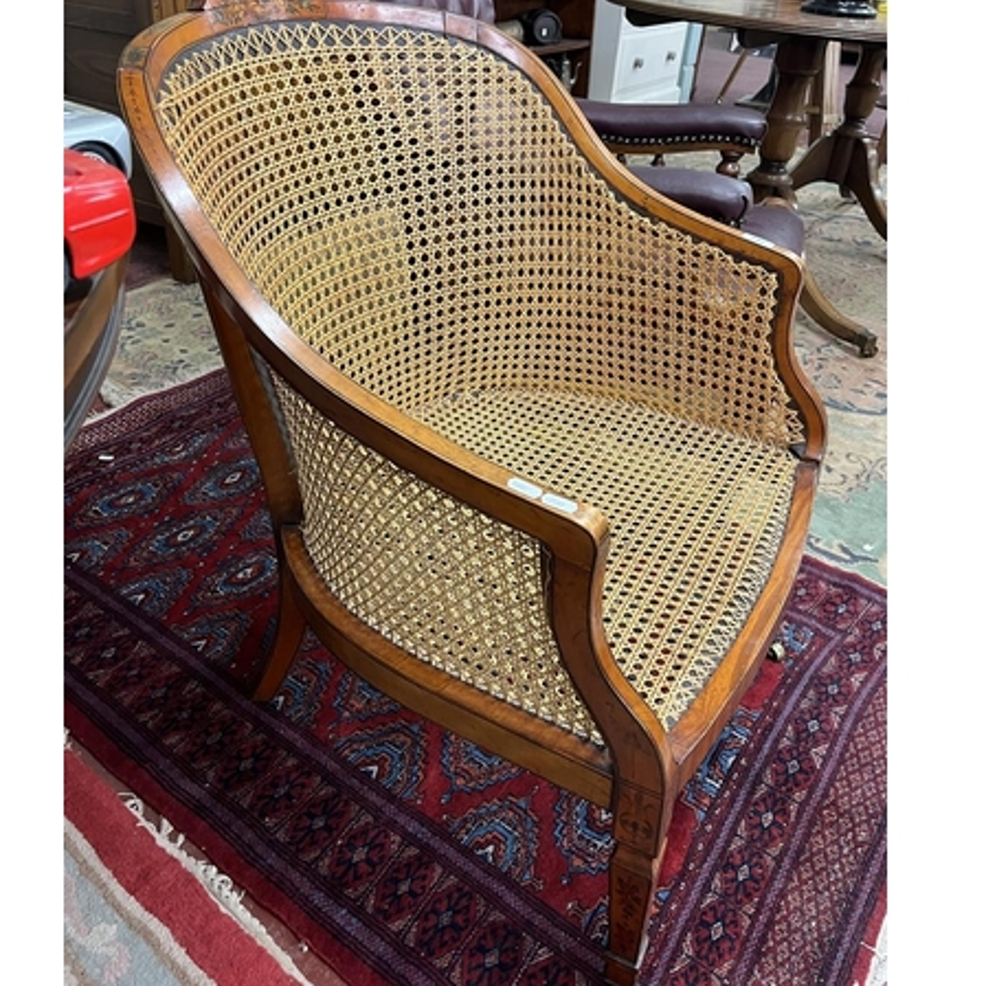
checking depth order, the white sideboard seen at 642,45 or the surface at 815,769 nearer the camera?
The surface at 815,769, it seems.
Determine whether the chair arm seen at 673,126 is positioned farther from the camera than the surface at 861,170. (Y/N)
N
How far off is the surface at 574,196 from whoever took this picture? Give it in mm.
The camera is 2081 millimetres from the surface at 574,196.
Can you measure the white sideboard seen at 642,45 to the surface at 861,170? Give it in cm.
156.4 centimetres or so.
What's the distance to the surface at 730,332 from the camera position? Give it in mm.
Somewhere near 2018 millimetres.
